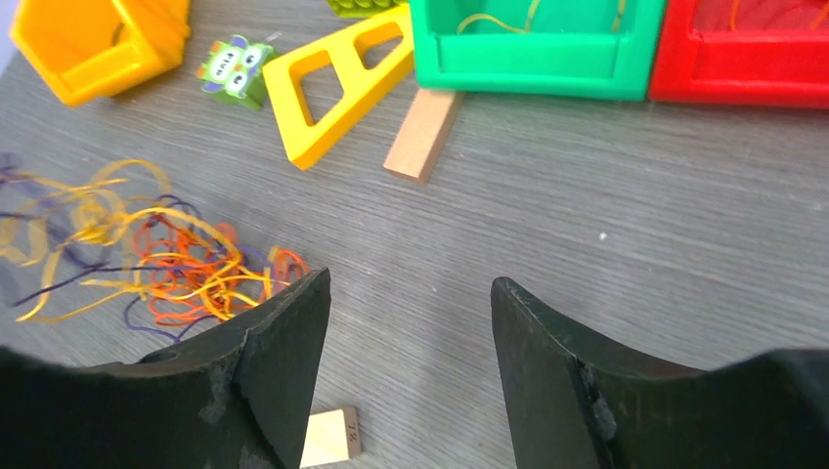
Input: If the red bin located at 744,48 gets towed away from the middle of the image, which side goes last, left or right?
Output: left
Input: Which direction, right or left, would the yellow triangle block located at 309,139 travel in this view if relocated to the gripper's other side?
Output: right
